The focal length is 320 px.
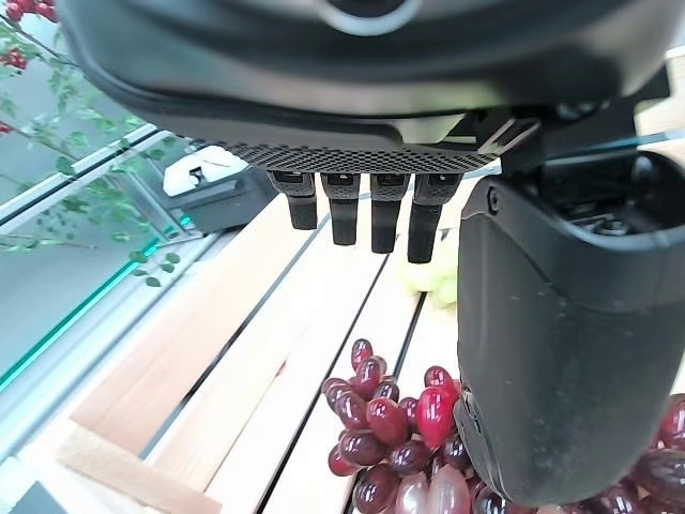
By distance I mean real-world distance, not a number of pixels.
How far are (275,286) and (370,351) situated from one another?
0.407 feet

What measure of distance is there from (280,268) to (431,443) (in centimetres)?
21.2

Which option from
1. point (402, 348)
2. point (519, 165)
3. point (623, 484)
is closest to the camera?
point (519, 165)

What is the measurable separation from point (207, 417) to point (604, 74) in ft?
0.960

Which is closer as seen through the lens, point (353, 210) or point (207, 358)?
point (353, 210)

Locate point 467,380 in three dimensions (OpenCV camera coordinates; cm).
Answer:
(3.5, 3.6, 10.3)

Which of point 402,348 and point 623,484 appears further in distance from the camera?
point 402,348

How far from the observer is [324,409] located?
250 mm

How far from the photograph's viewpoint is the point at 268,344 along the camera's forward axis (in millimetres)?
296

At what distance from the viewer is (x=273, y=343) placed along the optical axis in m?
0.300

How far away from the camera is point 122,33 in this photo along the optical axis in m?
0.040

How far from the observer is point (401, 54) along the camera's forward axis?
0.042 meters

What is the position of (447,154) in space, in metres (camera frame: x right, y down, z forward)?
(0.021, -0.026, 0.076)

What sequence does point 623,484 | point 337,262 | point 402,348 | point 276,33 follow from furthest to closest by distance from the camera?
point 337,262 > point 402,348 > point 623,484 > point 276,33

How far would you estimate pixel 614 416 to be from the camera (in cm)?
6.3

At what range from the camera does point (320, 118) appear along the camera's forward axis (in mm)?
56

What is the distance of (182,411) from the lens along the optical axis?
0.240m

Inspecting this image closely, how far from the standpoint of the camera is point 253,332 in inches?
11.34

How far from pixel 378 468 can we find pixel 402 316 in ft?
0.429

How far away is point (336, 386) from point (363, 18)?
207 mm

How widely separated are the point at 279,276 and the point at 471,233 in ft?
0.848

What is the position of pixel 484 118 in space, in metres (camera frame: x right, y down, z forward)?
(0.023, -0.028, 0.060)

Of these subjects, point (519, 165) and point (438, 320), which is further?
point (438, 320)
